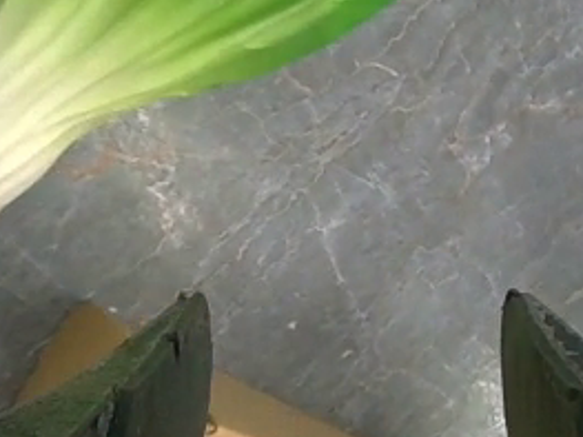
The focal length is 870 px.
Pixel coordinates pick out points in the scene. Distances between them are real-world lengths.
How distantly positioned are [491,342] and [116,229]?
16.1 cm

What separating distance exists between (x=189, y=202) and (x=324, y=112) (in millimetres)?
54

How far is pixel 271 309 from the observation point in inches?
11.57

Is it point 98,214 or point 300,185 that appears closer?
point 98,214

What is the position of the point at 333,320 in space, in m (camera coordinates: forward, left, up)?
(0.306, -0.015, -0.036)

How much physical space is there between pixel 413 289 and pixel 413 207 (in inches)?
1.23

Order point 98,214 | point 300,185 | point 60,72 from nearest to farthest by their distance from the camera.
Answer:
point 60,72
point 98,214
point 300,185

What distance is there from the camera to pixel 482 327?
340mm

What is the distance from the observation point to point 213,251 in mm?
280

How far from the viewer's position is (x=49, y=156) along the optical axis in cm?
20.7

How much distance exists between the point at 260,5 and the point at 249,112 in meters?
0.07

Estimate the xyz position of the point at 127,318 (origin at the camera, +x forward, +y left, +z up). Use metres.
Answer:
(0.271, 0.050, -0.030)

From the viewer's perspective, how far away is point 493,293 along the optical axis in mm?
339

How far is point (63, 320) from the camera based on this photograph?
26.2 cm

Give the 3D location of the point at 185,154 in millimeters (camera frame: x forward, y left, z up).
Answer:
(268, 32, 20)

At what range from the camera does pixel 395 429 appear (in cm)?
33.1

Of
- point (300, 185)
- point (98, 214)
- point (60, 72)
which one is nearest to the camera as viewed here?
point (60, 72)

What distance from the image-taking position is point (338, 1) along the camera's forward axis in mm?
219

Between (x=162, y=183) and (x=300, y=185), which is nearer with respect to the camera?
(x=162, y=183)

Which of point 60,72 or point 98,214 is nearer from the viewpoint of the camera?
point 60,72

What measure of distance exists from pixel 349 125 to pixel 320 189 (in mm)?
24

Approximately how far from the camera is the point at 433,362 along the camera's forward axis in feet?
1.09
